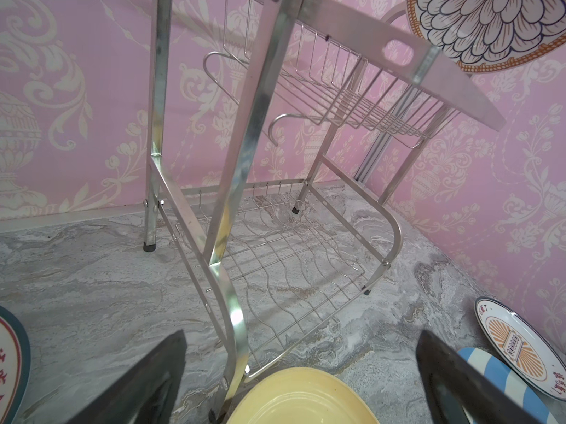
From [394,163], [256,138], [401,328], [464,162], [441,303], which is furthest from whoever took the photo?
[394,163]

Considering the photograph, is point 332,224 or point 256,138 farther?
point 332,224

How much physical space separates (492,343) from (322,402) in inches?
15.57

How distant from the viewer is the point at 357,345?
1.200ft

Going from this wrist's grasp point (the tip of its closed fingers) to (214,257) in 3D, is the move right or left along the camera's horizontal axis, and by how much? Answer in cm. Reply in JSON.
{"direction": "left", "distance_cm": 6.3}

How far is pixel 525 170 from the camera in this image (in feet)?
1.888

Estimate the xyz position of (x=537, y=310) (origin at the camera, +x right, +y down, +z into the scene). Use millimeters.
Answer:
(695, 253, 599)

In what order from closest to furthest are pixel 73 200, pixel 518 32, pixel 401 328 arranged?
pixel 518 32
pixel 73 200
pixel 401 328

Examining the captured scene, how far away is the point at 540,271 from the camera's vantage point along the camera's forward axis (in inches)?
22.90

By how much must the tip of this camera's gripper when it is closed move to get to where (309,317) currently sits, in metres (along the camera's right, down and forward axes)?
(0.036, 0.107, 0.281)

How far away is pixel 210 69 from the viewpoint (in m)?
0.378

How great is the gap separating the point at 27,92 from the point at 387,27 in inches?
15.12

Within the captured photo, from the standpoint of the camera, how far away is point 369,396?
0.317 m

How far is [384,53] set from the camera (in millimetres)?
106

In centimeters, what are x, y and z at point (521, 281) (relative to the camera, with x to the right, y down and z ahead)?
(66.7, 18.2, 61.4)

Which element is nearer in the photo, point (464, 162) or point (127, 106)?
point (127, 106)

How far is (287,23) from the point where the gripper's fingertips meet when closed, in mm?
144

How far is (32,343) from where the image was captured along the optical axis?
0.254m

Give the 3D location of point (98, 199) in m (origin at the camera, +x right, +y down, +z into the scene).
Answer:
(-0.294, -0.020, 0.406)

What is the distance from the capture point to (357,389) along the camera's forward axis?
1.047 ft

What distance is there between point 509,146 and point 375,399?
0.690 metres

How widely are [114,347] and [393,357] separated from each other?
0.380m

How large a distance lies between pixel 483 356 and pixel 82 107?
2.444ft

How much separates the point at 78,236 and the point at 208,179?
0.226 metres

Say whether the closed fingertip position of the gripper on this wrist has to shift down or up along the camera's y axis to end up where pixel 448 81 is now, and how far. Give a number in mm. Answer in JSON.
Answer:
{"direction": "up", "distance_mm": 104}

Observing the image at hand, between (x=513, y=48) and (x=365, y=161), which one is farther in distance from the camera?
(x=365, y=161)

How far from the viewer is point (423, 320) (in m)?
0.455
